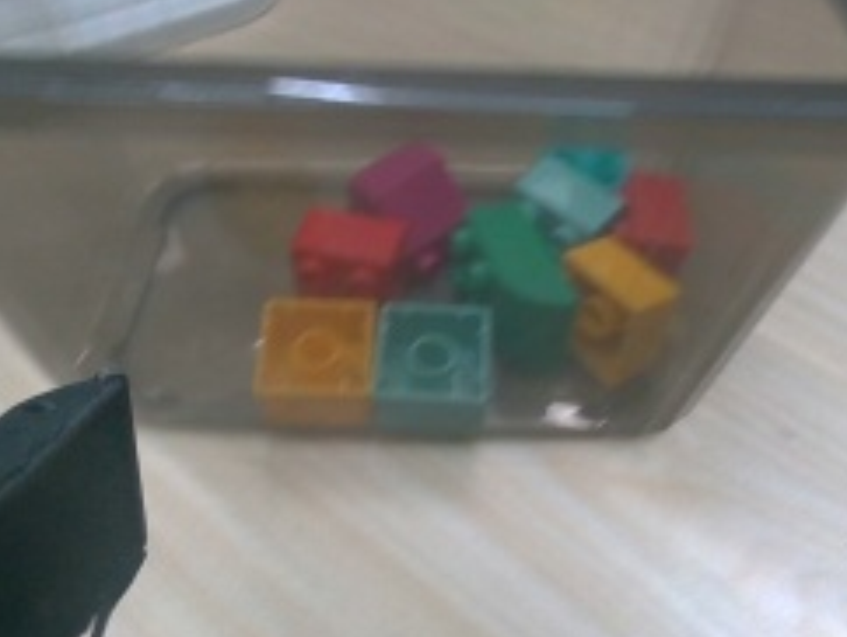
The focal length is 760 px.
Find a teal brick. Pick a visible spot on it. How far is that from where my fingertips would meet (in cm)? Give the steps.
Where the fingertips would meet: pixel (492, 407), depth ≈ 11.2 cm
Teal brick: pixel (435, 365), depth ≈ 19.7 cm
Forward = object depth − fingertip depth = 19.7 − 11.2 = 8.5 cm
Right of the fingertips ≈ -0.8 cm
Down from the fingertips ≈ -0.5 cm
Distance = √(forward² + right² + down²) = √(8.5² + (-0.8)² + (-0.5)²) = 8.6 cm
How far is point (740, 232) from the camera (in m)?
0.154
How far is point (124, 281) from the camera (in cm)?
16.6
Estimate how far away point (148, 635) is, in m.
0.191
